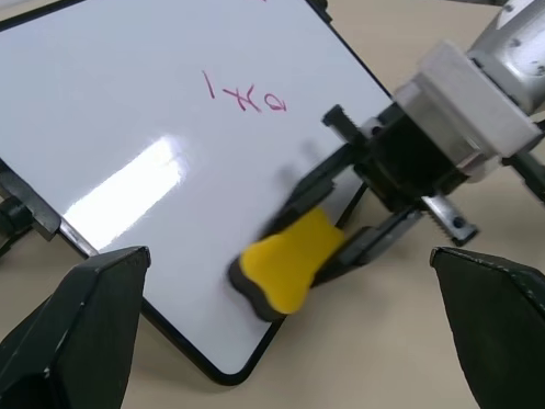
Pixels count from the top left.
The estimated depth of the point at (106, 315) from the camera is 7 cm.
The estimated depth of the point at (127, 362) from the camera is 9 cm.
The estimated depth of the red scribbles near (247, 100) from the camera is 27 cm.
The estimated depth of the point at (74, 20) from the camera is 22 cm.
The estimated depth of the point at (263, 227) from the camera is 24 cm.
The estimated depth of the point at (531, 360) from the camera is 7 cm.
